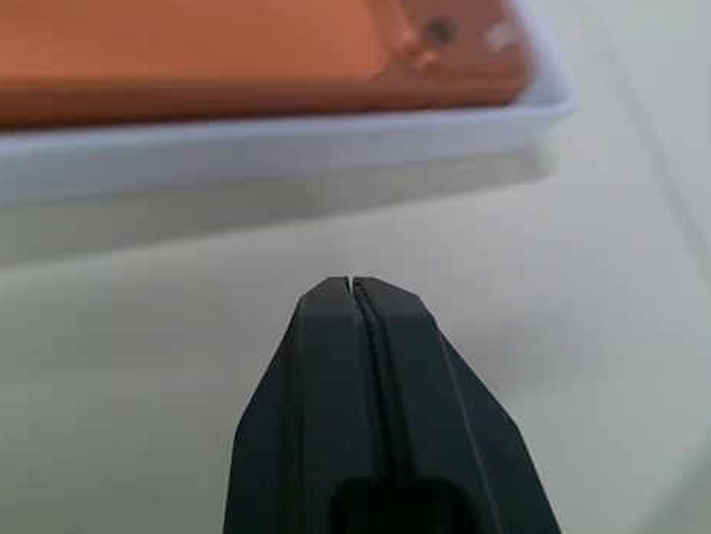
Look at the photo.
(1) If you measured from the camera, would pixel <212, 204> or pixel <457, 169> be closer? Tell me briefly.
Solution: Pixel <212, 204>, by the look of it.
(2) If you measured from the camera, would pixel <402, 5> or pixel <414, 380> be closer? Tell me briefly.
Solution: Pixel <414, 380>, by the look of it.
(3) If you measured from the camera, would pixel <428, 363> or pixel <382, 222> be closer? Tell me briefly.
Solution: Pixel <428, 363>, by the look of it.
